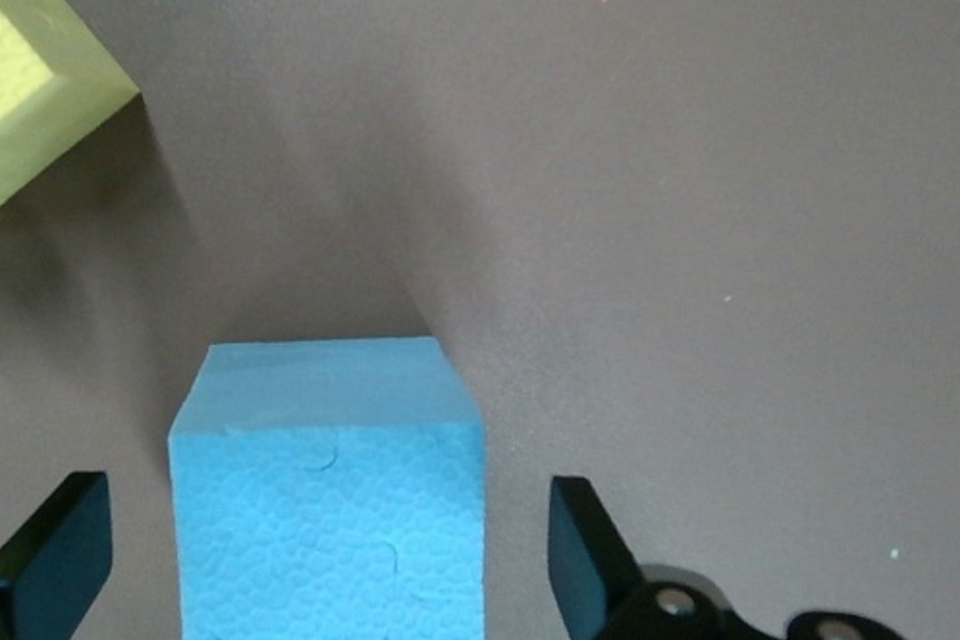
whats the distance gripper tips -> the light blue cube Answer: 0.025 meters from the fingertips.
